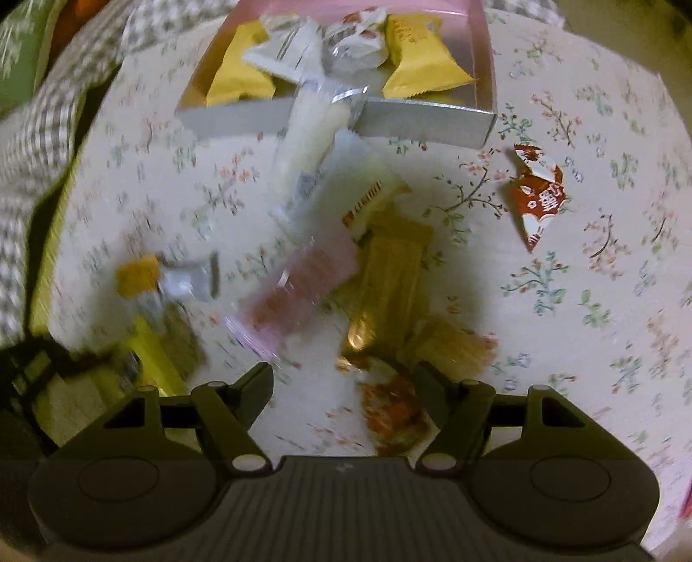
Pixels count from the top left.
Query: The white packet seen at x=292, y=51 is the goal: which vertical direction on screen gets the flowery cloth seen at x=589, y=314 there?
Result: up
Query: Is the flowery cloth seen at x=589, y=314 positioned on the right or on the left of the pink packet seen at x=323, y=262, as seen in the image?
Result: right
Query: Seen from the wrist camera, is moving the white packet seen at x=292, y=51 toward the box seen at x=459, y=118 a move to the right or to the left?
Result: right
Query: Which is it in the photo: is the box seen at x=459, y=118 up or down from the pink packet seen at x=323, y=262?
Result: up
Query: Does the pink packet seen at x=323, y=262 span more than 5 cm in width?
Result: nope
